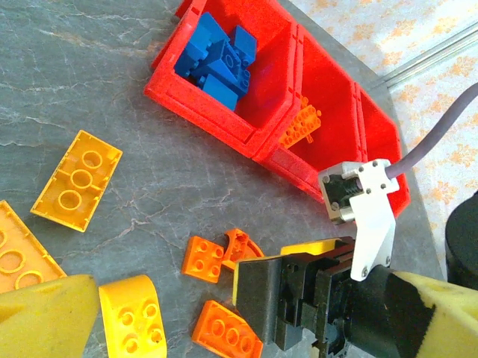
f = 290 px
### How far away is the yellow flat brick at (78, 179) from the hand's fingertips? [millimeters]
149

### How far across, left or right, is the yellow rounded brick at (133, 320) from the jaws? [millimeters] Use signs: + is left.
+66

### How far ahead along the tool axis is the yellow rounded brick at (133, 320) from the TCP? [millimeters]
56

